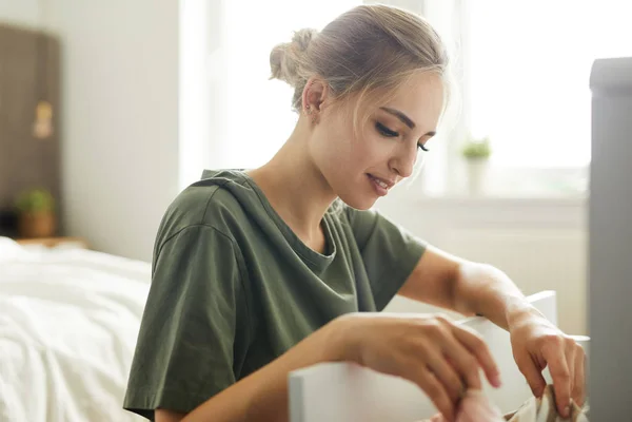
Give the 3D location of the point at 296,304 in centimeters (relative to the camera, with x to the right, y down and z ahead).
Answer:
(-3, 13, 106)

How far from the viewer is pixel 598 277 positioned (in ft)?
1.46

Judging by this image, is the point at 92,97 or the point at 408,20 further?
the point at 92,97

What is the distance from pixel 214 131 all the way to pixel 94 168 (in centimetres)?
67

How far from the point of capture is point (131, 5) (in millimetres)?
3545

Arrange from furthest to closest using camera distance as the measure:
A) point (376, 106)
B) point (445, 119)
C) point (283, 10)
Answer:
point (283, 10) → point (445, 119) → point (376, 106)

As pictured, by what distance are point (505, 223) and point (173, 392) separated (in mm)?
2062

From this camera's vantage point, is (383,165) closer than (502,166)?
Yes

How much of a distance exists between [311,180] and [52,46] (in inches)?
117

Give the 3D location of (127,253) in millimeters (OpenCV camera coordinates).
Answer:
(-884, 201, 3623)

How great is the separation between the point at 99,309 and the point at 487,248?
1467mm

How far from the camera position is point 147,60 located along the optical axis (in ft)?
11.5

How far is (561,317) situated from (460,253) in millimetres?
407

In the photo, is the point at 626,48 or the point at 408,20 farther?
the point at 626,48

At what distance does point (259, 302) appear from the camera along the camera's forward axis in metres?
0.99

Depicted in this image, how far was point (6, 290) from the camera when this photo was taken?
183cm

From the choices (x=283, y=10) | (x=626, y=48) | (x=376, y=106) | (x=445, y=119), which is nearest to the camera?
(x=376, y=106)

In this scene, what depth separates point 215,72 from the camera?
138 inches

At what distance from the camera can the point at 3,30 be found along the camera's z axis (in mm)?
3539

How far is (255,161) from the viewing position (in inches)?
136

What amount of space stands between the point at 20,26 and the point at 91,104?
492 mm

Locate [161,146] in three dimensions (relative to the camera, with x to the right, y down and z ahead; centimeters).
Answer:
(-69, -29, 346)

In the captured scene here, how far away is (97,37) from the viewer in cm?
368
